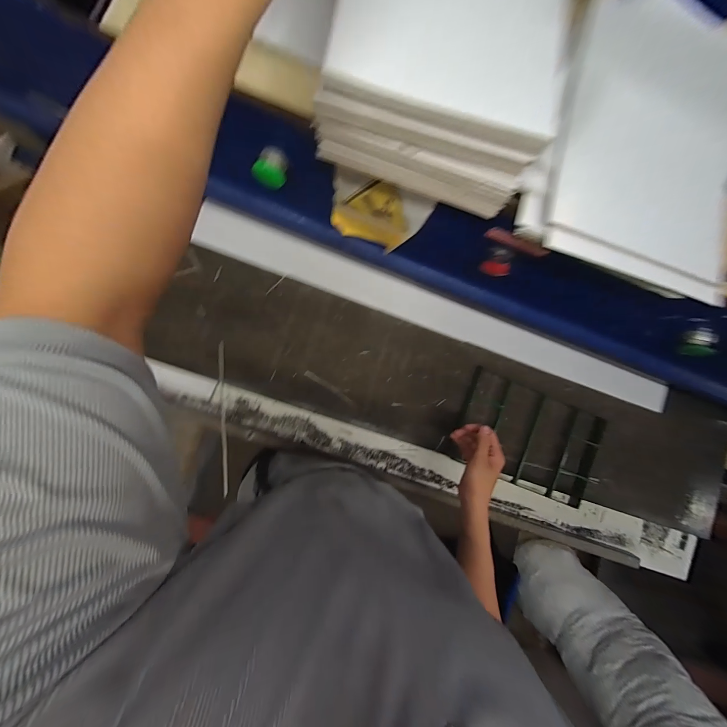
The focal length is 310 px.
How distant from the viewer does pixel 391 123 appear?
0.888ft

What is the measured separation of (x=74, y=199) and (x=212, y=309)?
464mm

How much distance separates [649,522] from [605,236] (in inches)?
28.33

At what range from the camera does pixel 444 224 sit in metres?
0.40

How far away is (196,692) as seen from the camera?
136 millimetres

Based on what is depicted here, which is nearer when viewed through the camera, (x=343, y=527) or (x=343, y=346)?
(x=343, y=527)

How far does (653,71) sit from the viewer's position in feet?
1.18

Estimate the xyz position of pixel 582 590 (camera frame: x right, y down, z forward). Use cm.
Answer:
(102.3, 106.3, 143.3)

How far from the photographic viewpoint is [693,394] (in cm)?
67.0

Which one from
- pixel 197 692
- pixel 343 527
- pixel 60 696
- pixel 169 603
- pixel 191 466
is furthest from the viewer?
pixel 191 466

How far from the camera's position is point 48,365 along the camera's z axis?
0.515 ft

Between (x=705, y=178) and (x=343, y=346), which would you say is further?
(x=343, y=346)

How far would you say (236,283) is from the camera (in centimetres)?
61.9

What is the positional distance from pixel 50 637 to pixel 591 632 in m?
1.81

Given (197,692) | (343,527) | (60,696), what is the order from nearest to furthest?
1. (60,696)
2. (197,692)
3. (343,527)

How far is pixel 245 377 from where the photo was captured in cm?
61.8

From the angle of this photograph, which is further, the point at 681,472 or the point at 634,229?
the point at 681,472

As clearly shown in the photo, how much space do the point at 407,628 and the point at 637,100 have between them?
617 mm

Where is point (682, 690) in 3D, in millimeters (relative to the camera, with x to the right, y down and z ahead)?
(1090, 1120, 1048)

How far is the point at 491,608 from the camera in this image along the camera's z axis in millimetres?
442

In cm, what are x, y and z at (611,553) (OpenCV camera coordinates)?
(55.8, 42.8, 68.9)

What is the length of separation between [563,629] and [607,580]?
1.07 meters

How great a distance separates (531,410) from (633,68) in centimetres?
53.3
